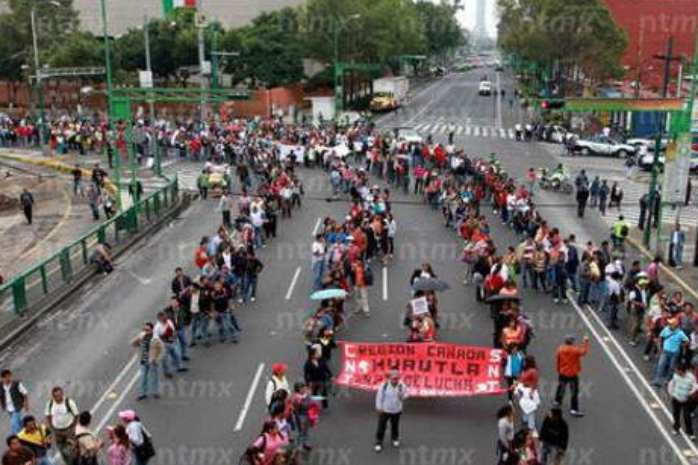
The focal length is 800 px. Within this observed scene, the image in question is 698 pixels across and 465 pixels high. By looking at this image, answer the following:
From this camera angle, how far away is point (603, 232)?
94.7 feet

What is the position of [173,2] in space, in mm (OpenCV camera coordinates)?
(-12822, -16806, 59369)

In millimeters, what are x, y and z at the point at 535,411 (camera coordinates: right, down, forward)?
(3118, 2991, 13240)

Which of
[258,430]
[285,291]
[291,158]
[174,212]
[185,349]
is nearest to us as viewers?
[258,430]

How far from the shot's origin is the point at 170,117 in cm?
6917

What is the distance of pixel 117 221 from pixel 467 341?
13.7 metres

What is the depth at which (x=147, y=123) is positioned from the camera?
5985cm

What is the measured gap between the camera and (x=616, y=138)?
189ft

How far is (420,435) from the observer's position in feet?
43.2

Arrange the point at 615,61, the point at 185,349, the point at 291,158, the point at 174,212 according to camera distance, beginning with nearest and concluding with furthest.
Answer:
the point at 185,349, the point at 174,212, the point at 291,158, the point at 615,61

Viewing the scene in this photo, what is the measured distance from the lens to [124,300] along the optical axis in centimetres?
2111

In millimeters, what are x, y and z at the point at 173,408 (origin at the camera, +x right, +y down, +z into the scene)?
(-3159, 3162, 14397)

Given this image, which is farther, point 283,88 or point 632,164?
point 283,88

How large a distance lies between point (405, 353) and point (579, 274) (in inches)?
307

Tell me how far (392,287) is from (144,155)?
96.8 feet

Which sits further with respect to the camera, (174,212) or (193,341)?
(174,212)

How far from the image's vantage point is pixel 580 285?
796 inches

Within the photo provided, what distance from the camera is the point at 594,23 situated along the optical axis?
220 feet

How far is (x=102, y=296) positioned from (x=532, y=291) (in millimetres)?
11542

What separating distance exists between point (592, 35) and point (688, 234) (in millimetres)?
42916

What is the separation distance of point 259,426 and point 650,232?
18.2 metres

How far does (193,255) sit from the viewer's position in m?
25.7

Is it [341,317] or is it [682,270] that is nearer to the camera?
[341,317]
